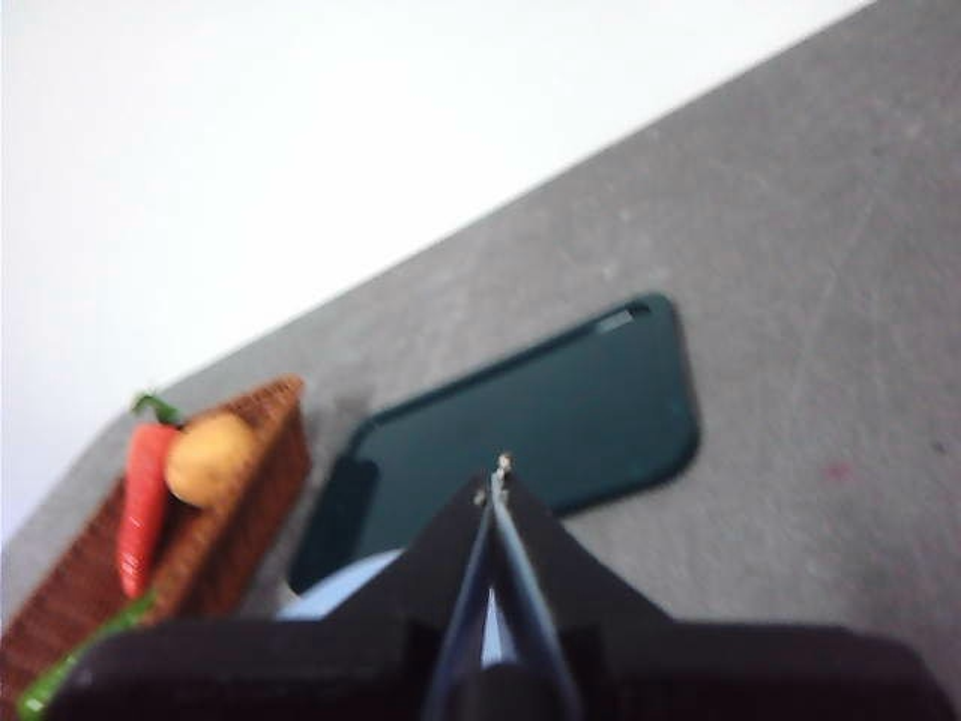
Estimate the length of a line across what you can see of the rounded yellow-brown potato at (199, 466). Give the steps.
True size ≈ 7.5 cm
Opposite edges: (174, 495), (241, 419)
Size in the image = √((241 − 174)² + (495 − 419)²) = 101 px
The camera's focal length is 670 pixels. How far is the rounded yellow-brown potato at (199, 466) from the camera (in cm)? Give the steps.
Depth = focal length × true size / size in the image = 670 × 7.5 / 101 = 49.8 cm
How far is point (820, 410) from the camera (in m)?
0.305
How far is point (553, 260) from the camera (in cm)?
58.3
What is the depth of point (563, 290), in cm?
52.8
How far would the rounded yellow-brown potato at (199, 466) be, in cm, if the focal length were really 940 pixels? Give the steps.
Depth = focal length × true size / size in the image = 940 × 7.5 / 101 = 69.8 cm
